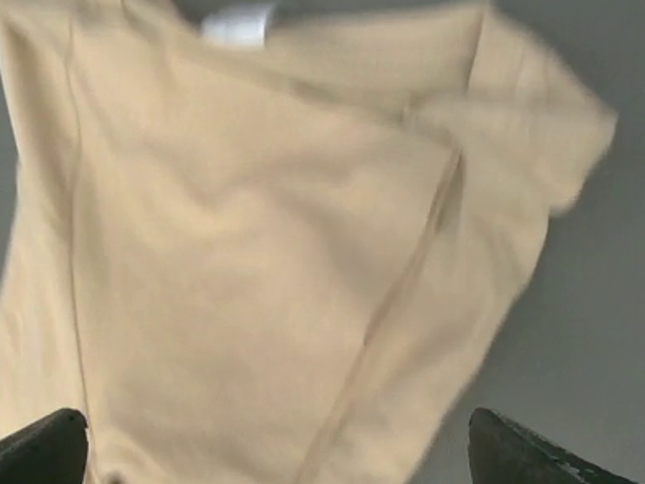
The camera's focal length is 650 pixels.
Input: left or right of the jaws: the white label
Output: left
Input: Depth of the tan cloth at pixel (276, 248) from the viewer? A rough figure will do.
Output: 0.26 meters
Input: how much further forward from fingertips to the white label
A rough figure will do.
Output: 0.18 meters
